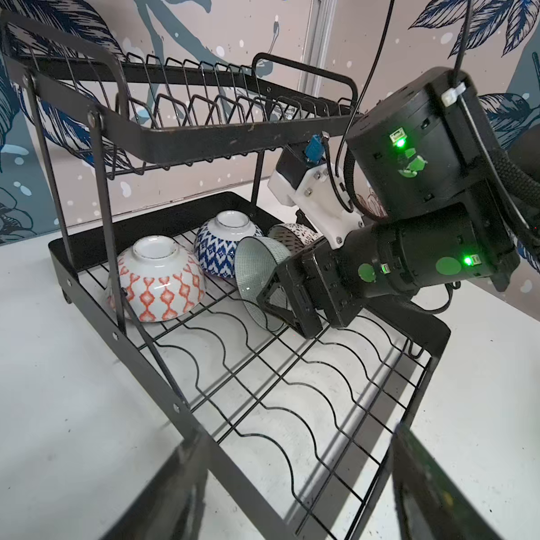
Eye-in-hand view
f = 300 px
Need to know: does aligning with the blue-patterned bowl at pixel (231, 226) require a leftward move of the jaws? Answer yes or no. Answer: Yes
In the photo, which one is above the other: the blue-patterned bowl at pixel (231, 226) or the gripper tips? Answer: In the photo, the blue-patterned bowl at pixel (231, 226) is above the gripper tips.
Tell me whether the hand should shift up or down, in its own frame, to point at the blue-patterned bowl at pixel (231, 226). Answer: You'd move down.
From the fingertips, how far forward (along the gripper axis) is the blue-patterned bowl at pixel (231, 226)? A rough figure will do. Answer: Estimated 34 cm.
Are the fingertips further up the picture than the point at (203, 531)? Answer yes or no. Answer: Yes.
